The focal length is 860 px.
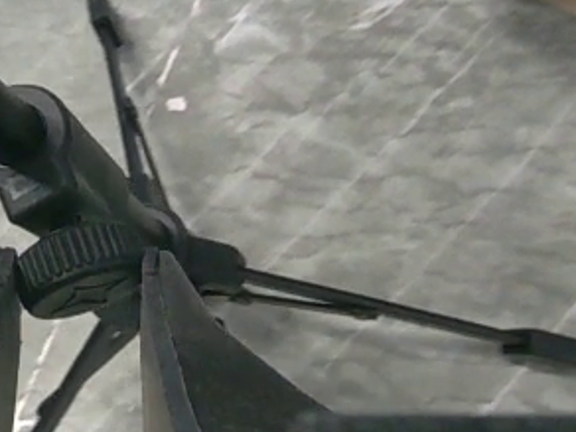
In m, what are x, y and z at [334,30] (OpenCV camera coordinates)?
(0.015, -0.065, 0.305)

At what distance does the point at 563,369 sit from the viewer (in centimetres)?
27.2

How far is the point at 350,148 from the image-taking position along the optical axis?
294 millimetres

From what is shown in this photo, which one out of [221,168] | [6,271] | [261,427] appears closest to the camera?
[261,427]

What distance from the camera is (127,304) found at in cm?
15.2

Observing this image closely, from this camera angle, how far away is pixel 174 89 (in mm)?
305

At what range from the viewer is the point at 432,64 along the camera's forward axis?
299 mm

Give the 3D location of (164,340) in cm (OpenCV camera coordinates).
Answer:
(-1.5, 1.4, 10.0)

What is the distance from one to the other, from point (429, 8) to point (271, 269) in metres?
0.105

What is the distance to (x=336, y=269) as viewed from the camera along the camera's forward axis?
0.935 ft

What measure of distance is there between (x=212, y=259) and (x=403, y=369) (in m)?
0.079

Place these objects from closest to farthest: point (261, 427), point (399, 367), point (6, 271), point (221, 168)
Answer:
point (261, 427) < point (6, 271) < point (399, 367) < point (221, 168)

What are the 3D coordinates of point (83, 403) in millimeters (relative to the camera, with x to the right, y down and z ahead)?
(-68, 62, 280)

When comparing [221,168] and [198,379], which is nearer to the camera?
[198,379]

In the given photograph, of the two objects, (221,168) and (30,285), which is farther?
(221,168)

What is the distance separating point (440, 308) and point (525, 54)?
89 millimetres

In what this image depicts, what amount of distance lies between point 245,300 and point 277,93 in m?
0.075

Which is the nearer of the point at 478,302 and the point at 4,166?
the point at 4,166

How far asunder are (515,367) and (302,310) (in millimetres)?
64

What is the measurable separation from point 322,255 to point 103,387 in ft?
0.275

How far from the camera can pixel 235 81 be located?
0.304 meters

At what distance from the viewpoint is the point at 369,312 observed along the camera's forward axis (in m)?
0.276

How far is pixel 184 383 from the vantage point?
87 millimetres
